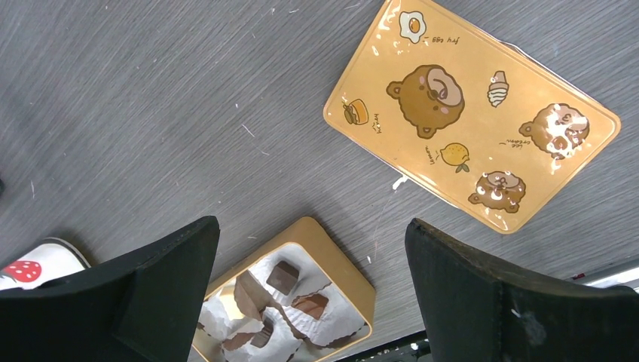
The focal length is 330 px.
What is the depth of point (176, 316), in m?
0.108
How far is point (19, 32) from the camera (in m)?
0.333
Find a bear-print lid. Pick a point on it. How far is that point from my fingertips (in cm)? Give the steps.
Where the fingertips would meet: at (308, 224), depth ~ 14.9 cm
Bear-print lid: at (447, 102), depth ~ 24.7 cm
Forward = object depth - fingertip depth = 24.7 - 14.9 = 9.8 cm
Right of the fingertips ~ 10.3 cm
Down from the fingertips ~ -8.1 cm
Distance = sqrt(forward**2 + right**2 + down**2) = sqrt(9.8**2 + 10.3**2 + (-8.1)**2) = 16.4 cm
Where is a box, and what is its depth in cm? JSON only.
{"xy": [313, 305], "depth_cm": 33.2}
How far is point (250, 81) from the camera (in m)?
0.292
